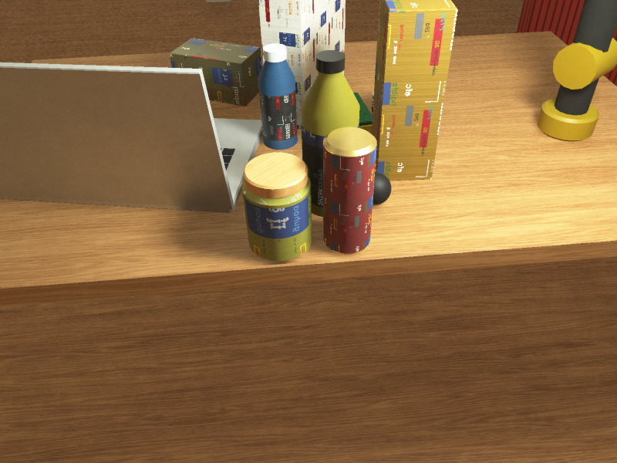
Question: How far away does the spot at (231, 156) sit from the point where this was shot? In cm, please.
Answer: 73.3

Question: How far does the box at (410, 84) lie from the point of view of this shot? In cm, please.
Answer: 61.6

Question: Report the depth value at the can at (348, 189). In cm, please.
Answer: 53.6

Question: 100 cm — is the spot at (196, 81) closer than that to the camera?
Answer: Yes.

Question: Could you estimate how far the spot at (58, 72) is from the camera? In cm, please.
Answer: 51.6

